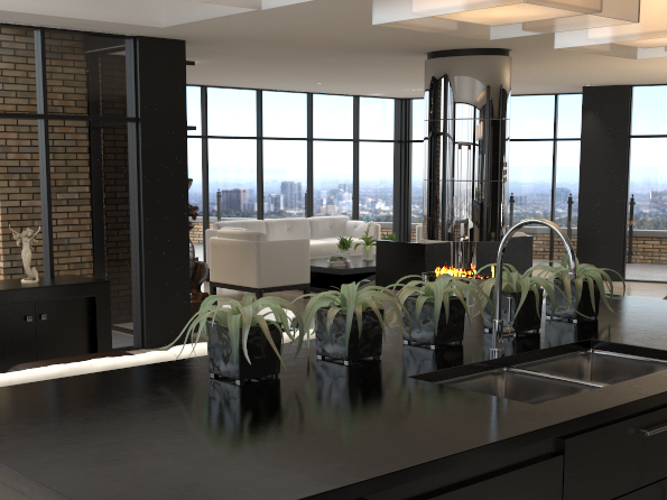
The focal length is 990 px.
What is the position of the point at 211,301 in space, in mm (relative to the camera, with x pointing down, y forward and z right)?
(143, 2748, -340)

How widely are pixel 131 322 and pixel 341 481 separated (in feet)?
23.9

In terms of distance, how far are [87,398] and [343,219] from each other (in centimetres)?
1310

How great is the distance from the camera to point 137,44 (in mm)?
8599

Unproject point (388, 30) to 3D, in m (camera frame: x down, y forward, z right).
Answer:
(-1.81, 8.32, 0.45)

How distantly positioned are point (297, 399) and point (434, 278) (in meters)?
7.62

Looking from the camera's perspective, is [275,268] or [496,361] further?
[275,268]

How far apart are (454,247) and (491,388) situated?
7.09 meters

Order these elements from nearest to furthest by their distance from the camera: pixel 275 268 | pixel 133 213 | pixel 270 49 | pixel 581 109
1. pixel 133 213
2. pixel 270 49
3. pixel 275 268
4. pixel 581 109

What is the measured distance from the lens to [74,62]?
27.2ft

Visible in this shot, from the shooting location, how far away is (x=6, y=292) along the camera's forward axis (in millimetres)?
7174

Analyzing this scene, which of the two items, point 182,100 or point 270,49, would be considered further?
point 270,49

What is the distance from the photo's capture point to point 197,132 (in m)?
13.9

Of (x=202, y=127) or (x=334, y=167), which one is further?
(x=334, y=167)

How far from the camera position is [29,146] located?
8.07 m

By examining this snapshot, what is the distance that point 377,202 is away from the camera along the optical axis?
1643 centimetres

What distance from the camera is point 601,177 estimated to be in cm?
1411

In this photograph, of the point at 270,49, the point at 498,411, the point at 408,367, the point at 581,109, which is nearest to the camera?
the point at 498,411

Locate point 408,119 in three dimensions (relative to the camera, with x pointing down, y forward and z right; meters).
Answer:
(-2.16, 16.63, 1.25)

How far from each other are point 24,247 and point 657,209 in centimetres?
940

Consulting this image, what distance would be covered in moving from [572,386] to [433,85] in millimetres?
7330

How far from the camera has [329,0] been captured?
22.3ft

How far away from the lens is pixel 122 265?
28.6 feet
